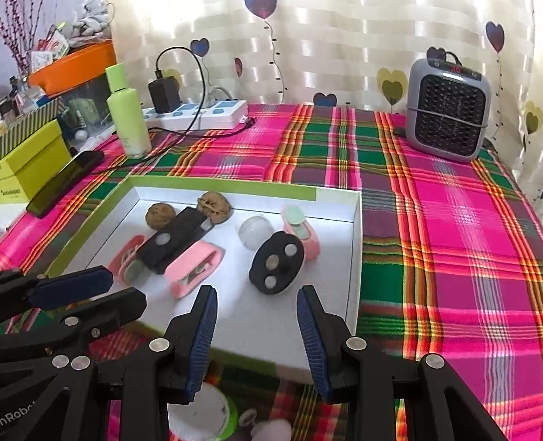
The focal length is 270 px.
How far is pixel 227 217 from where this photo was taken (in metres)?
0.25

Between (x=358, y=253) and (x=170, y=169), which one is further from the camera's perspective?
(x=170, y=169)

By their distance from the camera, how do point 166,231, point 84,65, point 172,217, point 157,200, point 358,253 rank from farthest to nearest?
point 84,65 → point 157,200 → point 172,217 → point 166,231 → point 358,253

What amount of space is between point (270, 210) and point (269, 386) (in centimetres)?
15.2

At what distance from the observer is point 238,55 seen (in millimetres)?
468

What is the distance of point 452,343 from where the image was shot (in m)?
0.14

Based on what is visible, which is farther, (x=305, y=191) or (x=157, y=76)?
(x=157, y=76)

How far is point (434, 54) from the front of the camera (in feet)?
1.14

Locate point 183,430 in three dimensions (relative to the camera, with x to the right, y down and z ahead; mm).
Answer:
(-41, 103, 96)

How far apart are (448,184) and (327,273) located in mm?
204

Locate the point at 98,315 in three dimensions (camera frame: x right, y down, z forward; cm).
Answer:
(-8.2, 4.6, 10.4)

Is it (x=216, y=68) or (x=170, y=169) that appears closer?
(x=170, y=169)

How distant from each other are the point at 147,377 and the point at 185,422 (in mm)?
70

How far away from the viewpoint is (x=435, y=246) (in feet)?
0.68

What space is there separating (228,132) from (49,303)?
13.84 inches

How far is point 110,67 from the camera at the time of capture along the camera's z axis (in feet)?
0.93

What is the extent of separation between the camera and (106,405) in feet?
0.19

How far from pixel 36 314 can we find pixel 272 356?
9.09 inches

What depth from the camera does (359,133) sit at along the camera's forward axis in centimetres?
37.0

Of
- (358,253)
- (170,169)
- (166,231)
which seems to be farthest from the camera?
(170,169)

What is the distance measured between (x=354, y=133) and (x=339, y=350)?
35.7cm

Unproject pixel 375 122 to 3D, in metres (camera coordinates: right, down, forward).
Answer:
(0.174, -0.162, 0.403)

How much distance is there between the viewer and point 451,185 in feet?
0.89
